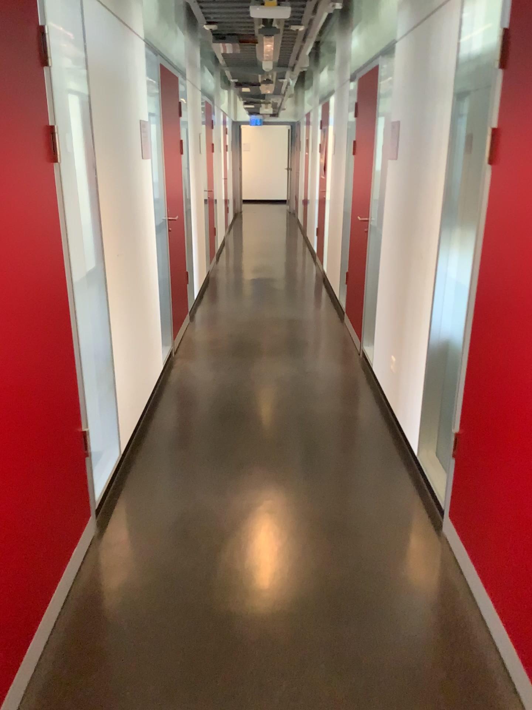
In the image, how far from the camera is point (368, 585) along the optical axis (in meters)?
2.21

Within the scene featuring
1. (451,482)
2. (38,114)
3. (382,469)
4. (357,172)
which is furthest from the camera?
(357,172)

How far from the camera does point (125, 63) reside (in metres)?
3.04

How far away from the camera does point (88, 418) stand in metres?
2.48

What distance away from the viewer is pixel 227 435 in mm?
3377

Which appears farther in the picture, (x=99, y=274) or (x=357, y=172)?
(x=357, y=172)

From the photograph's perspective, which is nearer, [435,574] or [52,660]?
[52,660]

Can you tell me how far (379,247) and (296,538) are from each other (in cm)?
212

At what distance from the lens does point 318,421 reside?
353cm

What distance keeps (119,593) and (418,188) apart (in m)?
2.36

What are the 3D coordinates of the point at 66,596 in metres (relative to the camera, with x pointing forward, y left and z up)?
(2.13, 0.72, -0.90)

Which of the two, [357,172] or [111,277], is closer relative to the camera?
[111,277]

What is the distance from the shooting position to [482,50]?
2338mm

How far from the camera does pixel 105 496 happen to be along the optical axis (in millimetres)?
2668

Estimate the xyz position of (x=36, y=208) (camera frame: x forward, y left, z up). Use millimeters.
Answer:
(1827, 711, 432)

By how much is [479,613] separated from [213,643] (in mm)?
912

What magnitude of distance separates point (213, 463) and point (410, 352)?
47.7 inches

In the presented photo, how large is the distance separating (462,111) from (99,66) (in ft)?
5.13

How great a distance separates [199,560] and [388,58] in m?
3.15

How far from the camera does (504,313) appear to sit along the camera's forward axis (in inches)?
77.8

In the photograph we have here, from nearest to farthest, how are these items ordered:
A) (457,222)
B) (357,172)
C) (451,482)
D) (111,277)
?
(451,482) < (457,222) < (111,277) < (357,172)

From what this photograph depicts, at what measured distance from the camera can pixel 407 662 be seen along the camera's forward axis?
1869 millimetres

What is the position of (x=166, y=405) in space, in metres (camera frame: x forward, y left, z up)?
(3.80, 0.64, -0.37)
